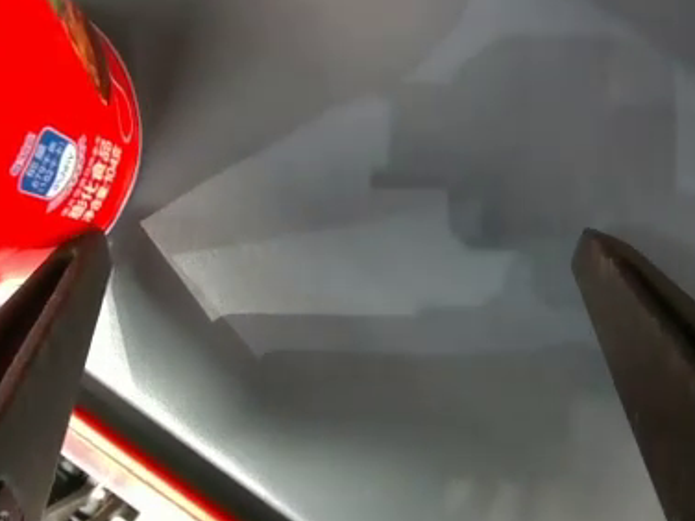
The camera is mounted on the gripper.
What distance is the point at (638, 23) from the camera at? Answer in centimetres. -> 14.1 cm.
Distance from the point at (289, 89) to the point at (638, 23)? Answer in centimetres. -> 8.0 cm.
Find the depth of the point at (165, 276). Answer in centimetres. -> 13.2 cm.
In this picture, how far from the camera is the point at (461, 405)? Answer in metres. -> 0.134 m.
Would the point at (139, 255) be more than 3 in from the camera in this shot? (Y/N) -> Y.
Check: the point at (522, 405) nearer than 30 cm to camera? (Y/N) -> Y.
